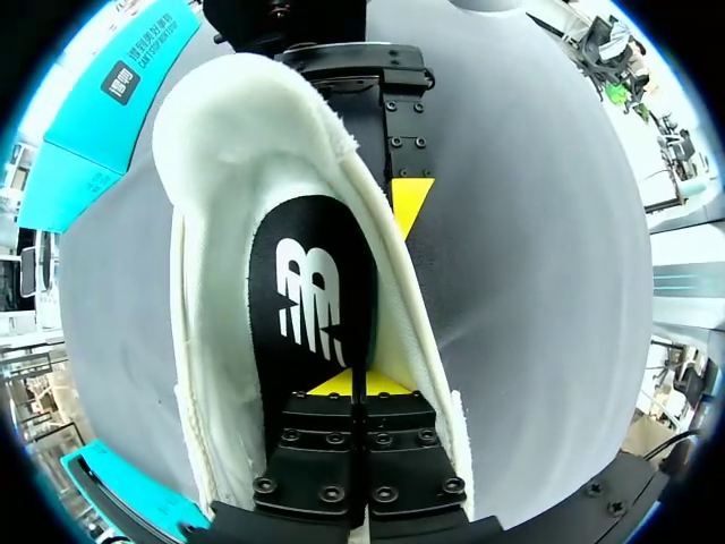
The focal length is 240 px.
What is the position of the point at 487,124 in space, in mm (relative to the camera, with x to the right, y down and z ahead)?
(100, -121, 140)

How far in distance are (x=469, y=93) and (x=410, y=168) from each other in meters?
0.133

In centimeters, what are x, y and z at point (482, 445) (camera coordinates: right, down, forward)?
(9.5, 13.1, 13.5)

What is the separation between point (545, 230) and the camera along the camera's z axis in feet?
0.451

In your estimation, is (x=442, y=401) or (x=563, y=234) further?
(x=563, y=234)

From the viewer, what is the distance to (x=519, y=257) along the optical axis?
138 mm

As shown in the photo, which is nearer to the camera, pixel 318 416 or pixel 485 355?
pixel 318 416

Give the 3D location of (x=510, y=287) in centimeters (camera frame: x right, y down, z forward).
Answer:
(10.0, 0.6, 13.7)

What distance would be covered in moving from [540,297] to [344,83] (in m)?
0.189

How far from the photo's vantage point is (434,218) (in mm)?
140

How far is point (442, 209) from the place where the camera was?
14.0 centimetres

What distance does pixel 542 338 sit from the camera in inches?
5.34

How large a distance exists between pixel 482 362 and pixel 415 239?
92 mm

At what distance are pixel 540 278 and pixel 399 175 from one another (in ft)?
0.417

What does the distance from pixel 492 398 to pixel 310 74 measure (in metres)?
0.235

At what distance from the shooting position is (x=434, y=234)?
139 millimetres

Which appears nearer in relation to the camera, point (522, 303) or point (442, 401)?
point (442, 401)

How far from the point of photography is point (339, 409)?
75mm

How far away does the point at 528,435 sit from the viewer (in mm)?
134

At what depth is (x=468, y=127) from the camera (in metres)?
0.141

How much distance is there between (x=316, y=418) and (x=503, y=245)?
5.77 inches
